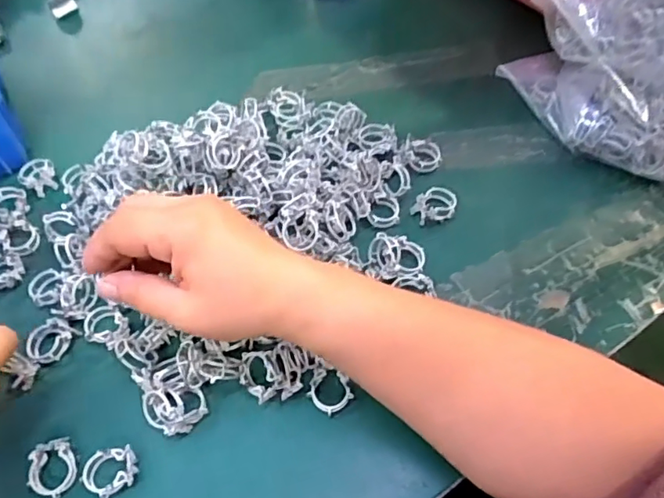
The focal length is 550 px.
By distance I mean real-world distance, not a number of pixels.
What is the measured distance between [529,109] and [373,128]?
5.11 inches

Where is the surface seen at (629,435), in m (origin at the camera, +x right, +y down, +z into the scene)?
(0.136, 0.086, 0.245)

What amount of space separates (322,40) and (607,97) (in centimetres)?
30.8

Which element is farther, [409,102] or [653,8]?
[409,102]

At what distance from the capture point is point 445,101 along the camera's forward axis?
1.596 feet

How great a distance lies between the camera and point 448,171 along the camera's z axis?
43.1 centimetres

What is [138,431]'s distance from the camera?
1.072ft

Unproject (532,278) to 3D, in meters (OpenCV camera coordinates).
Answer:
(0.137, 0.021, 0.376)

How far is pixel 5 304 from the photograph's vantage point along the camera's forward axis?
380mm

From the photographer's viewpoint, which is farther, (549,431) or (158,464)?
(158,464)

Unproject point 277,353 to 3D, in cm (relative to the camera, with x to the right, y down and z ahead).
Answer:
(-3.3, 6.5, 33.4)

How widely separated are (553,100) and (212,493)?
1.255 ft

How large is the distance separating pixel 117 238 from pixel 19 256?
17.3 centimetres

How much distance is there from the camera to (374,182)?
0.414 meters

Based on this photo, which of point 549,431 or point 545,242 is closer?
point 549,431

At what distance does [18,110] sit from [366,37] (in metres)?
0.352

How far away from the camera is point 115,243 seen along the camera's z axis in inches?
10.69

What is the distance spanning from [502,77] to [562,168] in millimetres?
104

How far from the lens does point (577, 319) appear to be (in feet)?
1.172

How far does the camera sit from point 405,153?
0.433m

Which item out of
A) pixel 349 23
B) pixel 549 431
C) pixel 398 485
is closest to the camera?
pixel 549 431

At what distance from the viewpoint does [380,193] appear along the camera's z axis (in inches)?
16.38

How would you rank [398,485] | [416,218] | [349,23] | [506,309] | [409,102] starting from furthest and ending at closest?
[349,23] > [409,102] > [416,218] > [506,309] > [398,485]
